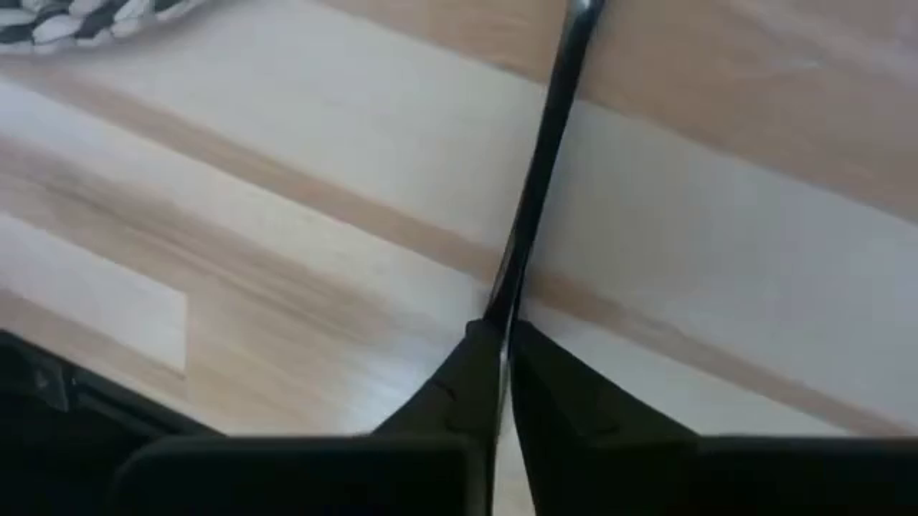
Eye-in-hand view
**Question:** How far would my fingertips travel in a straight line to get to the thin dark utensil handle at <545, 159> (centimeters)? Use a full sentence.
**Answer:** The thin dark utensil handle at <545, 159> lies roughly 4 centimeters from the fingertips.

